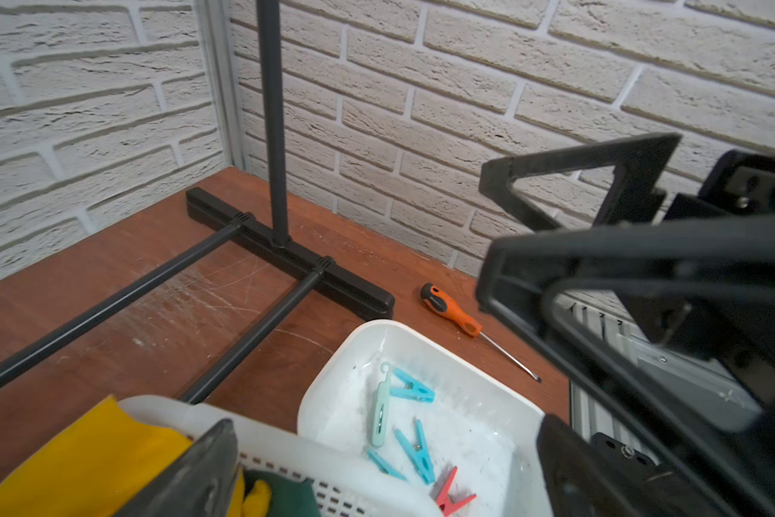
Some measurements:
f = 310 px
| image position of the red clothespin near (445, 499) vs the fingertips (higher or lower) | lower |
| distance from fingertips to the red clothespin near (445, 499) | 10.7 inches |
